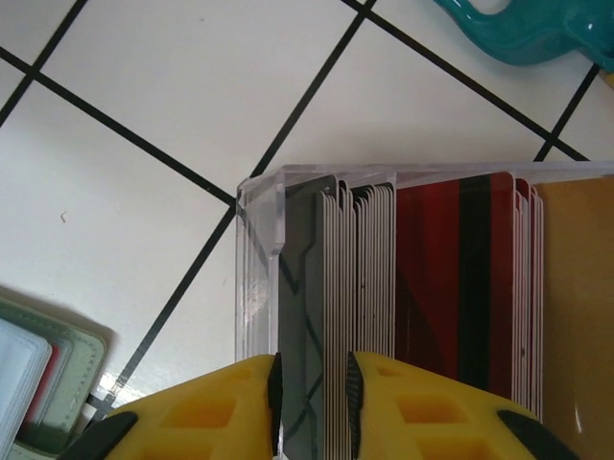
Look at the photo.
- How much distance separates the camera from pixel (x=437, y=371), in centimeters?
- 10.8 cm
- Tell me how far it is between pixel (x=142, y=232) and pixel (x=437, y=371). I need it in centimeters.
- 12.3 cm
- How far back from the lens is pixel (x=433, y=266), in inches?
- 4.3 in
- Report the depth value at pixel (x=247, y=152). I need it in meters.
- 0.159 m
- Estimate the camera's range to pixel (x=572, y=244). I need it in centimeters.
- 9.5 cm
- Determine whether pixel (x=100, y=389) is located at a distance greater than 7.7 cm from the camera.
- Yes
